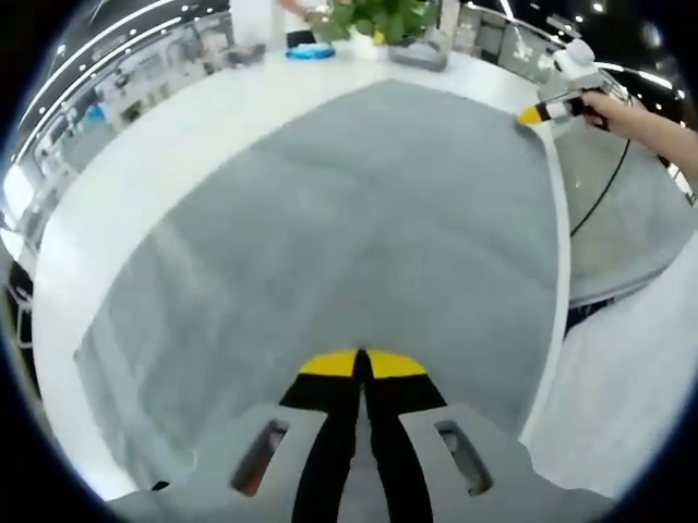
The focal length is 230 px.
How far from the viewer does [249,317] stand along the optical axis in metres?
0.13

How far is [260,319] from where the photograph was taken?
0.425 feet

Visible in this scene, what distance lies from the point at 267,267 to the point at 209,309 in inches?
2.03

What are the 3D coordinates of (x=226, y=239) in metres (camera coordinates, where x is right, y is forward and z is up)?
(-0.108, 0.169, 0.018)

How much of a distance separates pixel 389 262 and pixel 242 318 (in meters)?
0.10

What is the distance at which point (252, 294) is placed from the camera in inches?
5.49

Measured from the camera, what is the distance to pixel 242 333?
12.3cm

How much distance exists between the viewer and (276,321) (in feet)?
0.42

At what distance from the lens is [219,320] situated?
127 mm

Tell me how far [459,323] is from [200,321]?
167 mm

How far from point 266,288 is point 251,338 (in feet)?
0.12

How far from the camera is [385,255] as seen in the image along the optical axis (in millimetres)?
159

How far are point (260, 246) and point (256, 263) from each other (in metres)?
0.02

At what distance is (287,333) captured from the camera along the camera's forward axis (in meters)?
0.12

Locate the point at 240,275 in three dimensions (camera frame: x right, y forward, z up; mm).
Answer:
(-82, 149, -10)

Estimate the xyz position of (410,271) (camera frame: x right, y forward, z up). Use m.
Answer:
(0.035, 0.151, -0.007)

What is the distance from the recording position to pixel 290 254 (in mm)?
160
